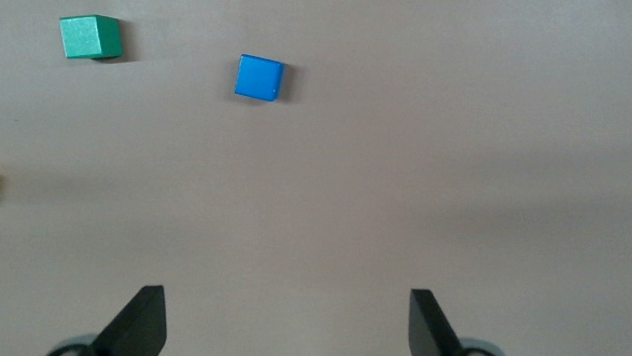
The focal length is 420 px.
To line the gripper up with the blue block at [260, 74], it needs to move 59 millimetres left.
Measured along the approach axis, the fingertips are short of the blue block at [260, 74] by 367 millimetres.
According to the wrist camera, the blue block at [260, 74] sits relative to the claw's center line at 107 millimetres up.
